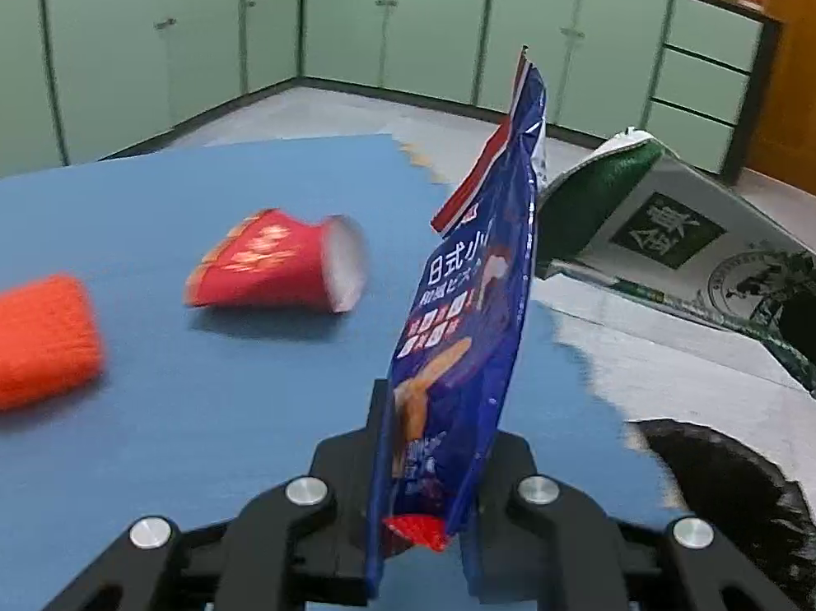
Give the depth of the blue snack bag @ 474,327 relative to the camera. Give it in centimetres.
The camera is 9.0 centimetres from the blue snack bag @ 474,327.

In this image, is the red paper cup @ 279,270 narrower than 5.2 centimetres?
no

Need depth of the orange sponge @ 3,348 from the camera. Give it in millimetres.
It's roughly 178 millimetres from the lens.

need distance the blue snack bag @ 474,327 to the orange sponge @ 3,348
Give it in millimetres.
229 millimetres

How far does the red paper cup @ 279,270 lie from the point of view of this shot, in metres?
I'd estimate 0.248 metres.

